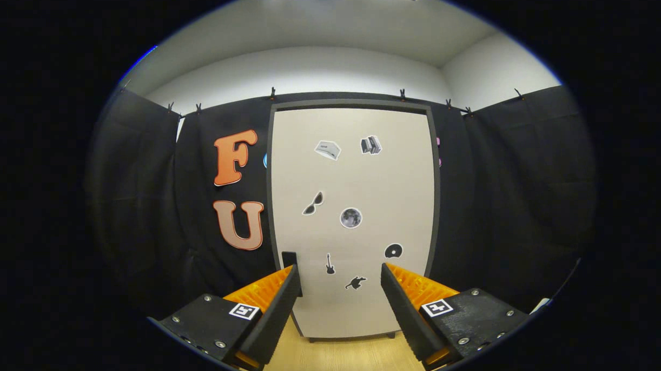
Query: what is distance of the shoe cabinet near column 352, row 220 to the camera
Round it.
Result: Around 14 in.
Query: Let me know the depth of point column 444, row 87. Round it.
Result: Around 53 in.
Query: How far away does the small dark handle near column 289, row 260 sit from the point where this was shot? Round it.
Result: Around 13 in.
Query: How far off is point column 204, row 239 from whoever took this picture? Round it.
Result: Around 31 in.
